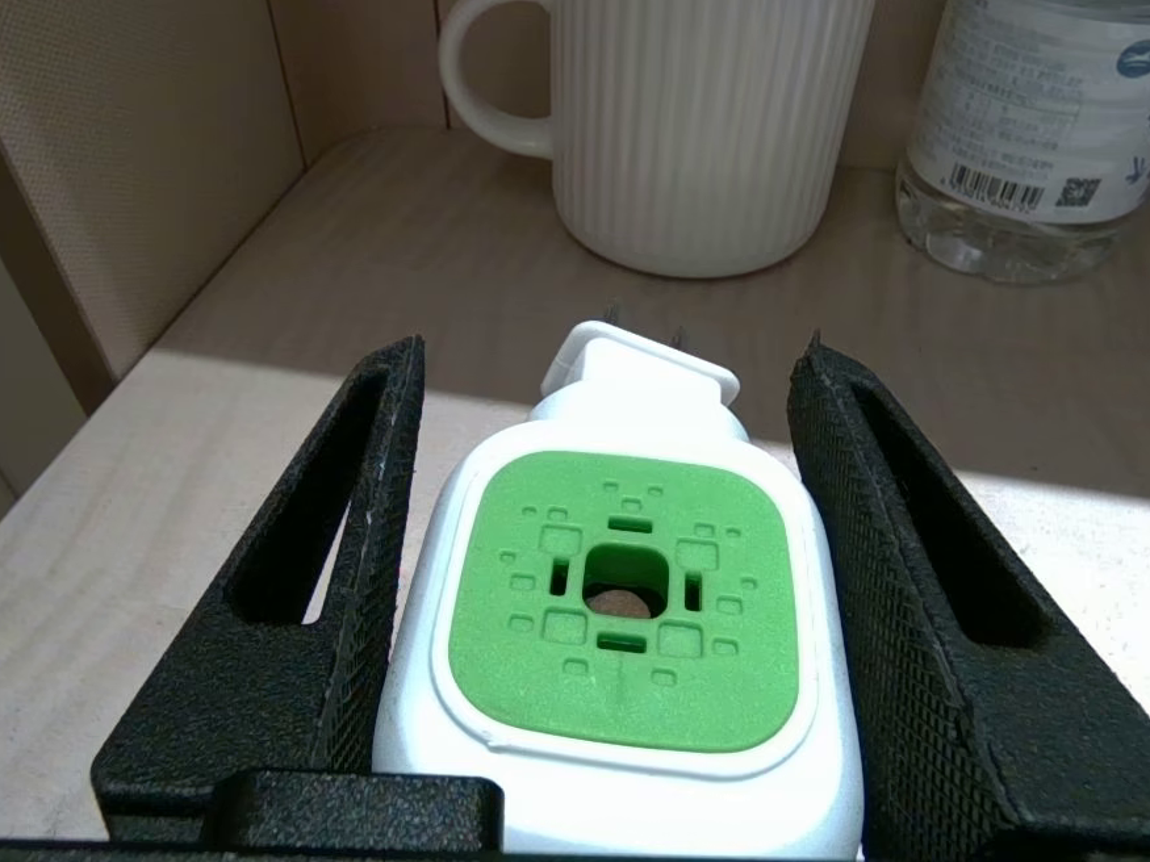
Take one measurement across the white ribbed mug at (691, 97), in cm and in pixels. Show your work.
Actual size ~ 11.6 cm
Edge pixels: (448, 97), (852, 97)
Size in pixels = 852 - 448 = 404 px
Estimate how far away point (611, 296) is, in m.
0.259
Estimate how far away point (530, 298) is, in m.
0.258
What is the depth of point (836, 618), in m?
0.088
